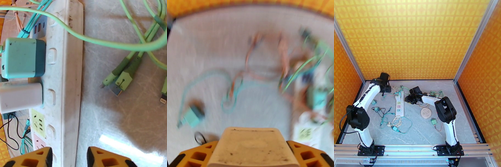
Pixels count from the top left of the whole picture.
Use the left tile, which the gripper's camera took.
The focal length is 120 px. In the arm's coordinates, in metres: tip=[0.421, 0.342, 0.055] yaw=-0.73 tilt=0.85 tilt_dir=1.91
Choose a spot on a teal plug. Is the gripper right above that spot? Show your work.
Teal plug: pixel (23, 58)
Going straight down, the gripper lands at: (98, 131)
Error right in the image: about -0.047 m
Error up in the image: about 0.077 m
Image right, in the arm's axes = (cos(yaw), sin(yaw)) = (cos(-0.73), sin(-0.73)) = (0.745, -0.667)
Image up, in the arm's axes = (-sin(yaw), cos(yaw)) = (0.667, 0.745)
Move = error right * image right + error up * image up = -0.047 * (0.745, -0.667) + 0.077 * (0.667, 0.745) = (0.016, 0.089) m
Target = tip + move = (0.421, 0.342) + (0.016, 0.089) = (0.437, 0.431) m
Distance to move = sqrt(0.016^2 + 0.089^2) = 0.090 m
Lined up (within 0.02 m)? 0.090 >= 0.02, so no
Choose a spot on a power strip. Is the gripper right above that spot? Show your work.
Power strip: pixel (65, 69)
Going straight down, the gripper lands at: (98, 131)
Error right in the image: about -0.020 m
Error up in the image: about 0.066 m
Image right, in the arm's axes = (cos(yaw), sin(yaw)) = (cos(-0.73), sin(-0.73)) = (0.745, -0.667)
Image up, in the arm's axes = (-sin(yaw), cos(yaw)) = (0.667, 0.745)
Move = error right * image right + error up * image up = -0.020 * (0.745, -0.667) + 0.066 * (0.667, 0.745) = (0.029, 0.063) m
Target = tip + move = (0.421, 0.342) + (0.029, 0.063) = (0.450, 0.405) m
Distance to move = sqrt(0.029^2 + 0.063^2) = 0.069 m
Lined up (within 0.02 m)? 0.069 >= 0.02, so no
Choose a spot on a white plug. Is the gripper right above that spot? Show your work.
White plug: pixel (19, 98)
Going straight down, the gripper lands at: (98, 131)
Error right in the image: about -0.055 m
Error up in the image: about 0.038 m
Image right, in the arm's axes = (cos(yaw), sin(yaw)) = (cos(-0.73), sin(-0.73)) = (0.745, -0.667)
Image up, in the arm's axes = (-sin(yaw), cos(yaw)) = (0.667, 0.745)
Move = error right * image right + error up * image up = -0.055 * (0.745, -0.667) + 0.038 * (0.667, 0.745) = (-0.016, 0.065) m
Target = tip + move = (0.421, 0.342) + (-0.016, 0.065) = (0.405, 0.407) m
Distance to move = sqrt((-0.016)^2 + 0.065^2) = 0.067 m
Lined up (within 0.02 m)? 0.067 >= 0.02, so no
